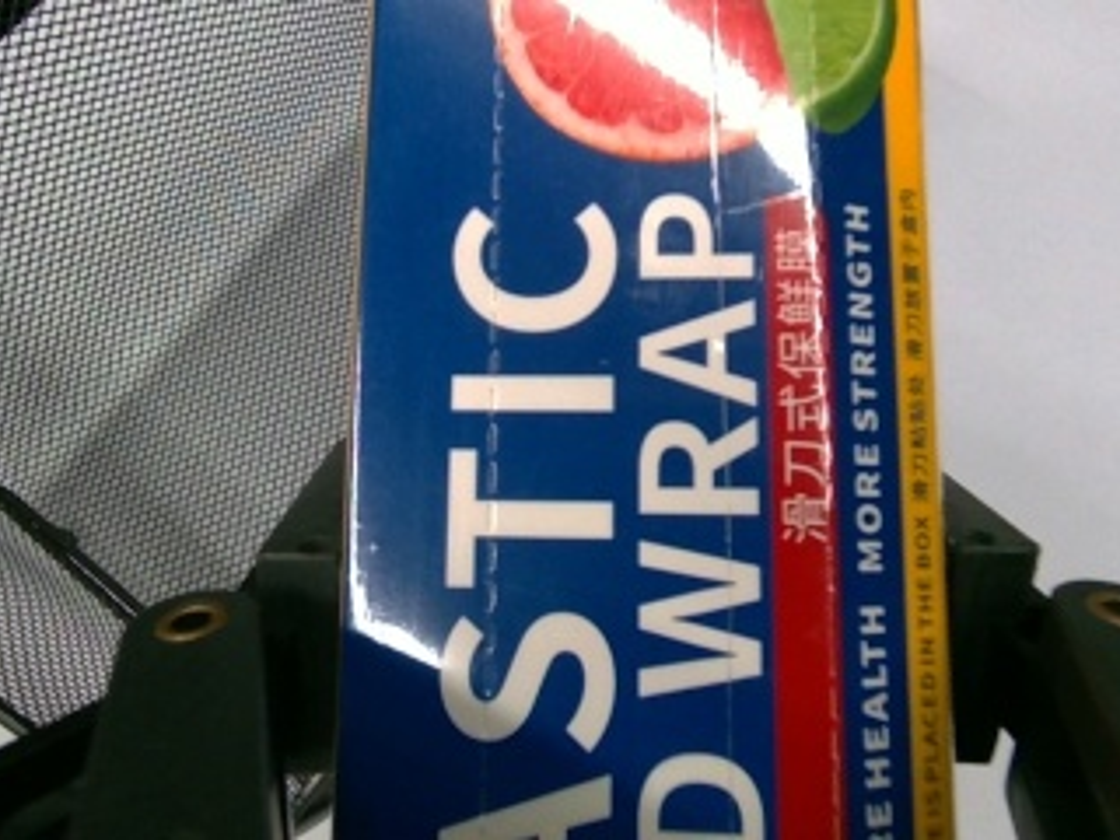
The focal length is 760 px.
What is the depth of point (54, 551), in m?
0.28
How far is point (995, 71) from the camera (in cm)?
29.1
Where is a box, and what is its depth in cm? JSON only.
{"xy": [645, 582], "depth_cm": 5.6}
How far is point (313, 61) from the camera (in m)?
0.33
